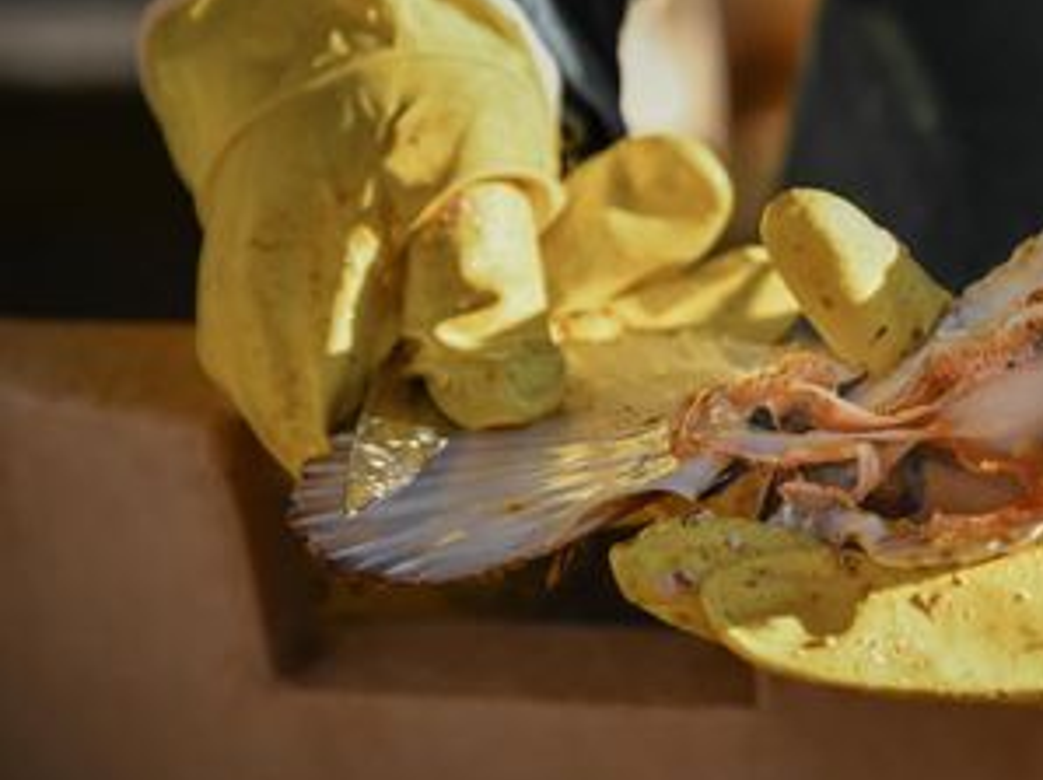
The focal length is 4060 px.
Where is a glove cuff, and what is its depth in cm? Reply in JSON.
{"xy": [355, 61], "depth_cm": 93.5}
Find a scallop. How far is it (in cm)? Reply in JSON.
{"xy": [852, 435], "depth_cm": 82.0}
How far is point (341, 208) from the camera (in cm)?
90.8
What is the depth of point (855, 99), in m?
1.13
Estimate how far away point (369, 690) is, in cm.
91.5
